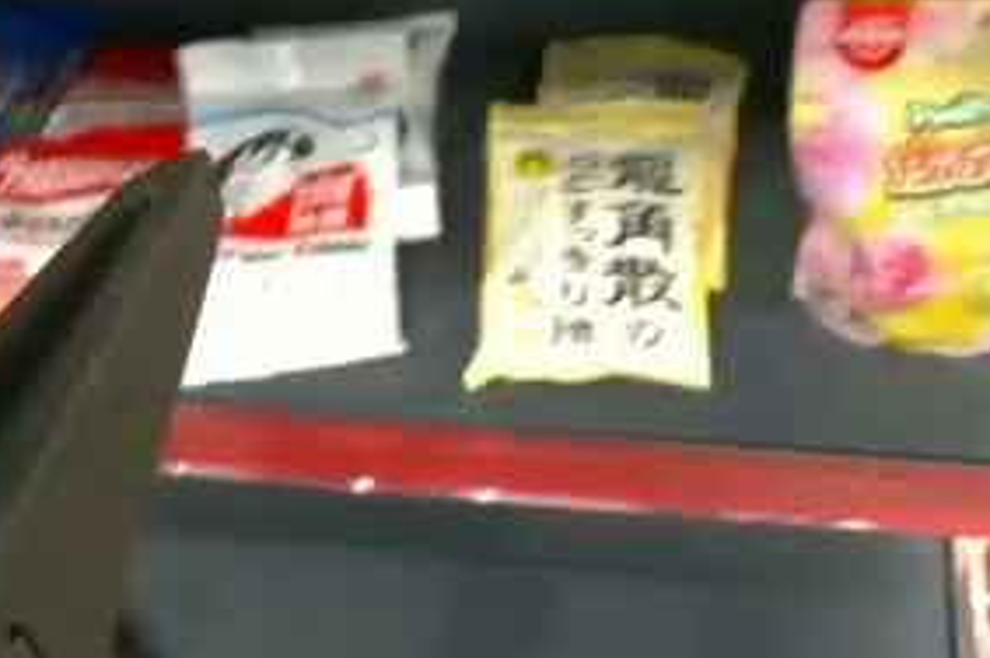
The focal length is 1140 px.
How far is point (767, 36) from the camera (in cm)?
75.4
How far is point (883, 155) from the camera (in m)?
0.550
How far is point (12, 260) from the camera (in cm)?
67.0
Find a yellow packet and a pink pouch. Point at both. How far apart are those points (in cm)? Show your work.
Yellow packet: pixel (599, 246), depth ≈ 65.9 cm
Pink pouch: pixel (984, 159), depth ≈ 54.5 cm
Gap across the image ≈ 18.6 cm
Depth gap = 65.9 − 54.5 = 11.4 cm
Straight-line distance = √(gap across the image² + depth gap²) = √(18.6² + 11.4²) = 21.8 cm
